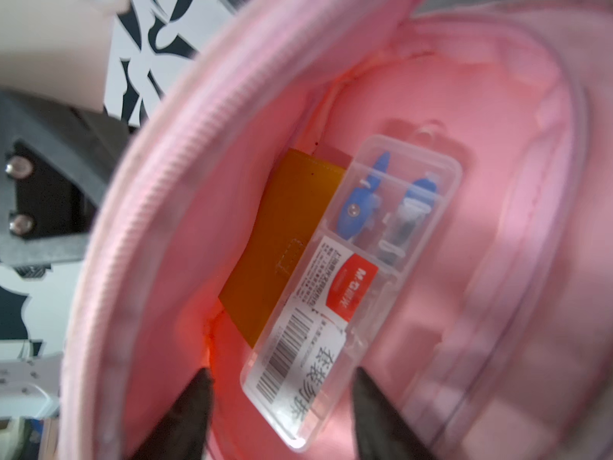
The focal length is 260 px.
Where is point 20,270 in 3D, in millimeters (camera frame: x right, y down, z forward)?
(-118, 15, 95)

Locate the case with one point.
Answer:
(400, 223)

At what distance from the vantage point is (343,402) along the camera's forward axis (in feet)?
0.406

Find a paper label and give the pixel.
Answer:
(309, 338)

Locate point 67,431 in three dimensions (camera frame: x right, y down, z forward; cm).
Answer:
(-6.6, 5.2, 6.5)

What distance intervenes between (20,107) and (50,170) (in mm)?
22

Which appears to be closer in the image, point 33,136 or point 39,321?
point 33,136

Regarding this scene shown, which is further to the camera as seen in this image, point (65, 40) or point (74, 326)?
point (65, 40)

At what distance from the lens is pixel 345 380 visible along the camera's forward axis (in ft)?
0.407

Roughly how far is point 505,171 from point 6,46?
0.612 feet

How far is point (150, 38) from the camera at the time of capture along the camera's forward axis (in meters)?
0.553

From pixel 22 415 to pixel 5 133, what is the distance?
40.7 cm

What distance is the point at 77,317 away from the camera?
2.63 inches

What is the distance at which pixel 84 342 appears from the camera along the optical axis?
0.065 m

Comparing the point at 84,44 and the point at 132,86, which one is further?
the point at 132,86

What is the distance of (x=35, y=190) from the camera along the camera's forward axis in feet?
0.294

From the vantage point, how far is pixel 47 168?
9.2 centimetres

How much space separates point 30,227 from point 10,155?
0.026 m

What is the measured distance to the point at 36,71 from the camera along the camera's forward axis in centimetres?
9.7
